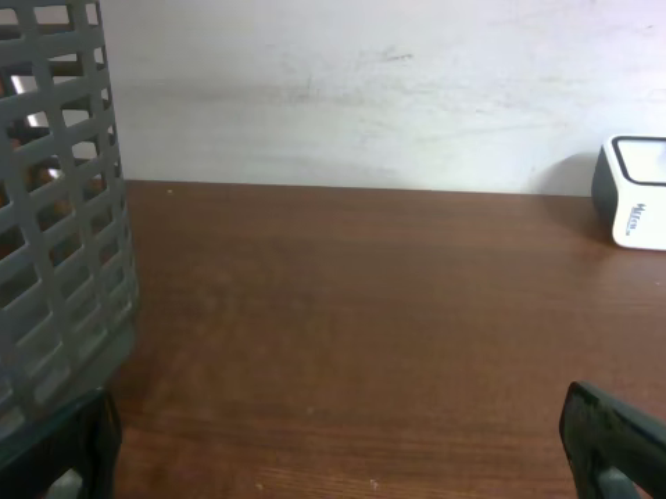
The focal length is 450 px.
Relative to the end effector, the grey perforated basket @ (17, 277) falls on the left.
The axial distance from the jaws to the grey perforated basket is 135 mm.
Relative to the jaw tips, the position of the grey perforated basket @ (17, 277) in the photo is higher.
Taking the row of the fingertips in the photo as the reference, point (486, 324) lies above it.
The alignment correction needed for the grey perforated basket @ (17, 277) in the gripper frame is 173 mm left and 45 mm down.
